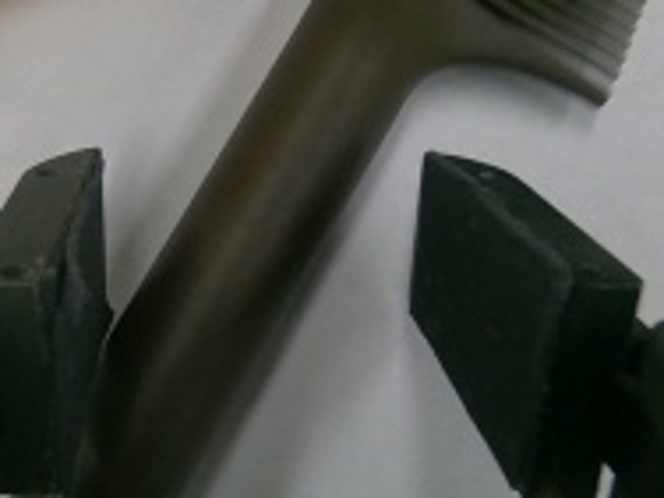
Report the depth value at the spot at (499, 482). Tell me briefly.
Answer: Depth: 116 millimeters.
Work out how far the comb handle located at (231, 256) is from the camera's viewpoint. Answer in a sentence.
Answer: I'd say 98 millimeters.
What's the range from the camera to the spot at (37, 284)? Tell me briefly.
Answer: 65 millimeters, roughly.
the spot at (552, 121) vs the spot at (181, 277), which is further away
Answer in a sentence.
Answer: The spot at (552, 121) is further away.
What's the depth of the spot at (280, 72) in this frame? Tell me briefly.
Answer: Maybe 106 millimeters.
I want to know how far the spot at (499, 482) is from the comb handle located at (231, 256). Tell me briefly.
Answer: Around 51 millimeters.
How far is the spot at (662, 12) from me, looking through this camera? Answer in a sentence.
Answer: I'd say 128 millimeters.
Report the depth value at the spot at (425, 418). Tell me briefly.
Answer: 115 millimeters, roughly.
